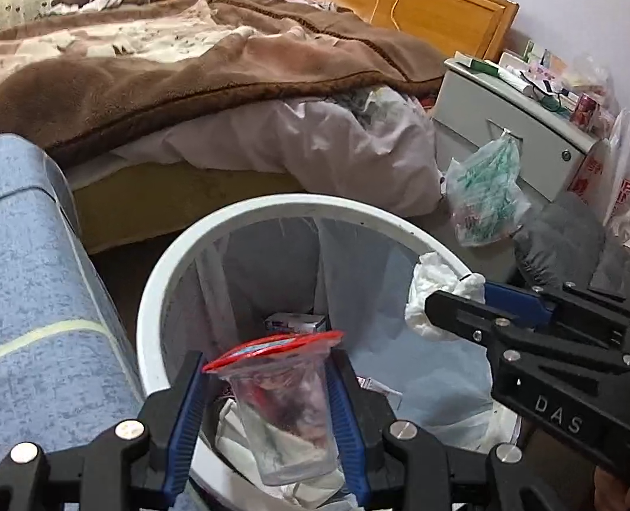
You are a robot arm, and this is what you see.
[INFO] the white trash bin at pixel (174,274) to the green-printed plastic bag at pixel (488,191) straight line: 0.73 m.
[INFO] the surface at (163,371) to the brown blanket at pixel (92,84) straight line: 0.49 m.
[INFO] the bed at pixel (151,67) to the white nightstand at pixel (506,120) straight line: 0.74 m.
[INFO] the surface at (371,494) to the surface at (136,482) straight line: 0.05 m.
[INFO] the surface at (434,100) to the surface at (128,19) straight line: 1.37 m.
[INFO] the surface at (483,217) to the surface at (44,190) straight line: 0.79 m.
